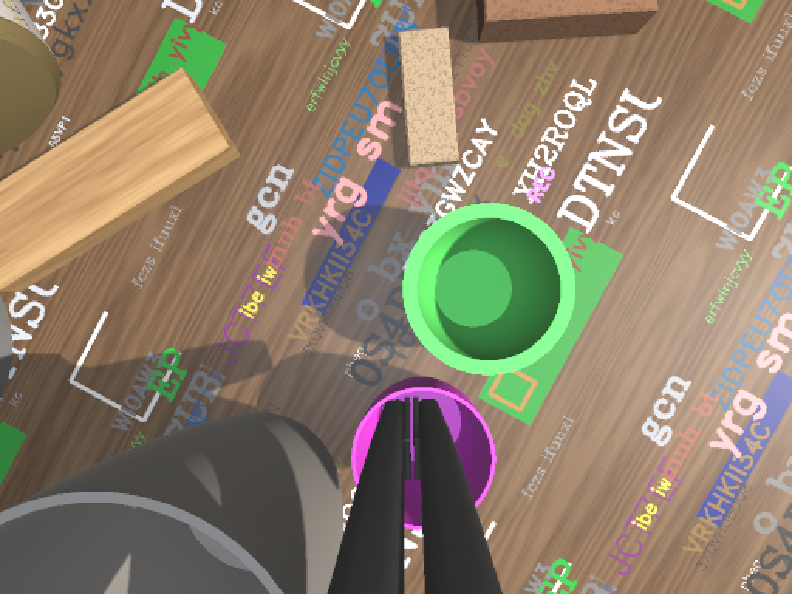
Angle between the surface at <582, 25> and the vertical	0°
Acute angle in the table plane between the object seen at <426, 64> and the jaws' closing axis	86°
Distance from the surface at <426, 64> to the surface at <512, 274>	3 in
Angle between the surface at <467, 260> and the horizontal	1°
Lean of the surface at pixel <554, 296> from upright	4°
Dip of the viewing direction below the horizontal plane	88°
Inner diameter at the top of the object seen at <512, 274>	2 in
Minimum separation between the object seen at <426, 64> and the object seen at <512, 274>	1 in
